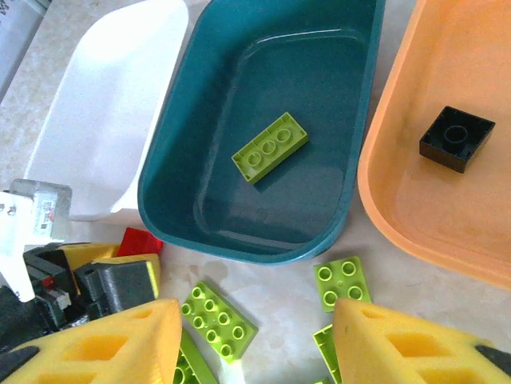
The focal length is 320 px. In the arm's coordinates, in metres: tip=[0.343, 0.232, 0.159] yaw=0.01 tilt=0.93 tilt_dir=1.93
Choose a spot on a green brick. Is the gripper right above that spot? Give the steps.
Green brick: at (339, 279)
Where the gripper would land: (344, 321)
Offset right in the picture ≈ 0.002 m
Offset up in the picture ≈ 0.026 m
Picture right, in the arm's axes = (cos(yaw), sin(yaw)) = (cos(0.01), sin(0.01)) = (1.000, 0.010)
Picture up, in the arm's axes = (-sin(yaw), cos(yaw)) = (-0.010, 1.000)
Move = offset right · picture right + offset up · picture up = 0.002 · (1.000, 0.010) + 0.026 · (-0.010, 1.000) = (0.002, 0.026) m
Target = tip + move = (0.343, 0.232) + (0.002, 0.026) = (0.345, 0.258) m
Distance to move = √(0.002² + 0.026²) = 0.026 m
Lined up (within 0.02 m)? 0.026 ≥ 0.02, so no
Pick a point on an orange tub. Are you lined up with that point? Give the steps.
Orange tub: at (445, 216)
Where the gripper would land: (344, 321)
Offset right in the picture ≈ 0.076 m
Offset up in the picture ≈ 0.065 m
Picture right, in the arm's axes = (cos(yaw), sin(yaw)) = (cos(0.01), sin(0.01)) = (1.000, 0.010)
Picture up, in the arm's axes = (-sin(yaw), cos(yaw)) = (-0.010, 1.000)
Move = offset right · picture right + offset up · picture up = 0.076 · (1.000, 0.010) + 0.065 · (-0.010, 1.000) = (0.075, 0.066) m
Target = tip + move = (0.343, 0.232) + (0.075, 0.066) = (0.418, 0.298) m
Distance to move = √(0.075² + 0.066²) = 0.100 m
Lined up (within 0.02 m)? 0.100 ≥ 0.02, so no
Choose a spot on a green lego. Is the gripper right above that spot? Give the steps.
Green lego: at (284, 136)
Where the gripper would land: (344, 321)
Offset right in the picture ≈ -0.031 m
Offset up in the picture ≈ 0.150 m
Picture right, in the arm's axes = (cos(yaw), sin(yaw)) = (cos(0.01), sin(0.01)) = (1.000, 0.010)
Picture up, in the arm's axes = (-sin(yaw), cos(yaw)) = (-0.010, 1.000)
Move = offset right · picture right + offset up · picture up = -0.031 · (1.000, 0.010) + 0.150 · (-0.010, 1.000) = (-0.033, 0.150) m
Target = tip + move = (0.343, 0.232) + (-0.033, 0.150) = (0.310, 0.382) m
Distance to move = √((-0.033)² + 0.150²) = 0.154 m
Lined up (within 0.02 m)? 0.154 ≥ 0.02, so no
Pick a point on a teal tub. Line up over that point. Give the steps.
Teal tub: at (263, 59)
Where the gripper would land: (344, 321)
Offset right in the picture ≈ -0.051 m
Offset up in the picture ≈ 0.253 m
Picture right, in the arm's axes = (cos(yaw), sin(yaw)) = (cos(0.01), sin(0.01)) = (1.000, 0.010)
Picture up, in the arm's axes = (-sin(yaw), cos(yaw)) = (-0.010, 1.000)
Move = offset right · picture right + offset up · picture up = -0.051 · (1.000, 0.010) + 0.253 · (-0.010, 1.000) = (-0.054, 0.252) m
Target = tip + move = (0.343, 0.232) + (-0.054, 0.252) = (0.289, 0.484) m
Distance to move = √((-0.054)² + 0.252²) = 0.258 m
Lined up before moving (within 0.02 m)? 0.258 ≥ 0.02, so no
